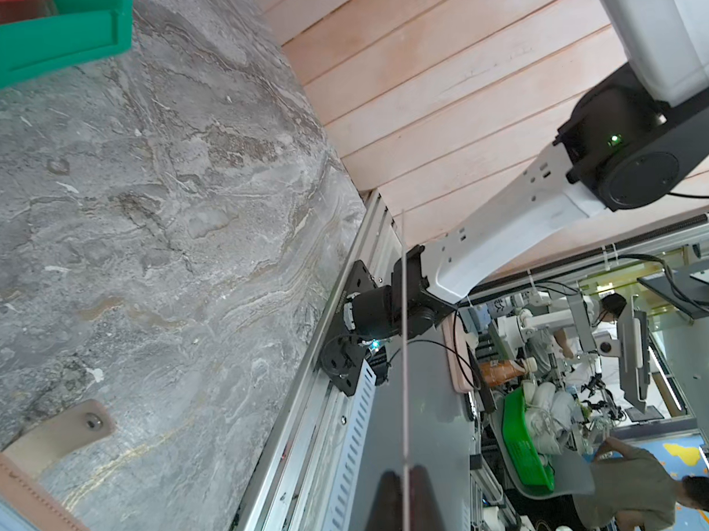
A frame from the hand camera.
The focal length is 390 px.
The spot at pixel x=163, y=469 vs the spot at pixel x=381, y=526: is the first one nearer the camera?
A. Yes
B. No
B.
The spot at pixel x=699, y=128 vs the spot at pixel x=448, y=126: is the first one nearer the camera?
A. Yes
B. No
A.
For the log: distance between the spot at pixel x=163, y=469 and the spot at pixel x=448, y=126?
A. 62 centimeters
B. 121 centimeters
A.
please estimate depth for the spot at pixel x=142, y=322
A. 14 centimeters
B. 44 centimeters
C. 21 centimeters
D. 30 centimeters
D.
